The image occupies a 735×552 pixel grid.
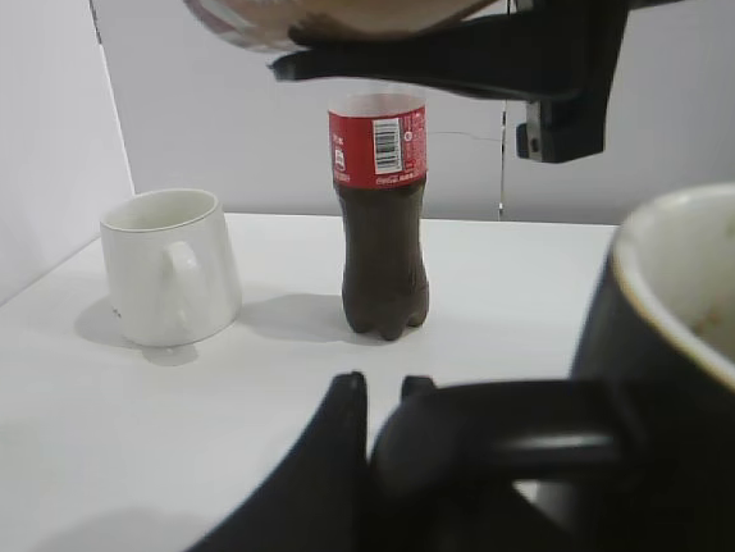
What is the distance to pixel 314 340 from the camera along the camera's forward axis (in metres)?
0.44

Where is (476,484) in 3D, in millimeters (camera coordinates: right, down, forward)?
(12, 22, 68)

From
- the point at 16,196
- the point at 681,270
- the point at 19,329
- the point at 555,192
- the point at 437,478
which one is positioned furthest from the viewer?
the point at 555,192

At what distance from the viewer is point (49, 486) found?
33.3 cm

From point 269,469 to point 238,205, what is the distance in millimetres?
403

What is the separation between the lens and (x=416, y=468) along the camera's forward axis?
71 millimetres

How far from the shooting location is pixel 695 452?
6.4 centimetres

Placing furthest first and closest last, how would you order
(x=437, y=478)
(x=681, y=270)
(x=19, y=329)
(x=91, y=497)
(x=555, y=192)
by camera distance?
(x=555, y=192) → (x=19, y=329) → (x=91, y=497) → (x=681, y=270) → (x=437, y=478)

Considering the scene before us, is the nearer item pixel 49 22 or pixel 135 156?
pixel 49 22

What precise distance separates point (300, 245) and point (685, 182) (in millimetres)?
372

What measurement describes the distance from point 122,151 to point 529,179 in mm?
427

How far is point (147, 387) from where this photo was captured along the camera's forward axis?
15.88 inches

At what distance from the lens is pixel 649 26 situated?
546mm

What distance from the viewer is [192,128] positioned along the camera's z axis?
65.4cm

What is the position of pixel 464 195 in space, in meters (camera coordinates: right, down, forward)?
(0.100, -0.084, 0.648)

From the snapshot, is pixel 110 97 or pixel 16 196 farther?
pixel 110 97

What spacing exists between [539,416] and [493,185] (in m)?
0.59

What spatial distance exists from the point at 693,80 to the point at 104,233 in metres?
0.51

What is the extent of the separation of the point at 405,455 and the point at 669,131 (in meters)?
0.60

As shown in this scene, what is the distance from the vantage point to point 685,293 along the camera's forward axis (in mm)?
101

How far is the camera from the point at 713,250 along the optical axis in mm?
100

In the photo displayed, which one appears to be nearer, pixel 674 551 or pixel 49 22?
pixel 674 551

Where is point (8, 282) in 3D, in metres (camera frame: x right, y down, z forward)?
(-0.295, 0.005, 0.523)
